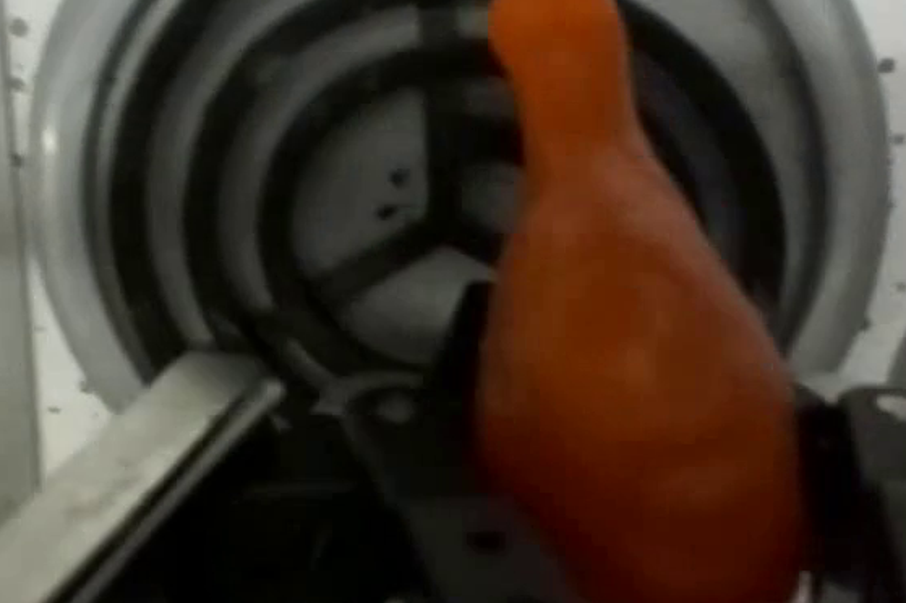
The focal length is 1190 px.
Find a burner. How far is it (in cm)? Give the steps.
Pixel: (274, 185)
Endpoints: (40, 92), (866, 51)
Span in the image = sqrt((866 - 40)^2 + (92 - 51)^2) = 827 px
Actual span ≈ 11.5 cm
Distance = focal length * actual span / span in the image = 1190 * 11.5 / 827 = 16.5 cm
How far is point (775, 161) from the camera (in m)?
0.164
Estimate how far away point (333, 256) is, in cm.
18.3
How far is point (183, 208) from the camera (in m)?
0.179
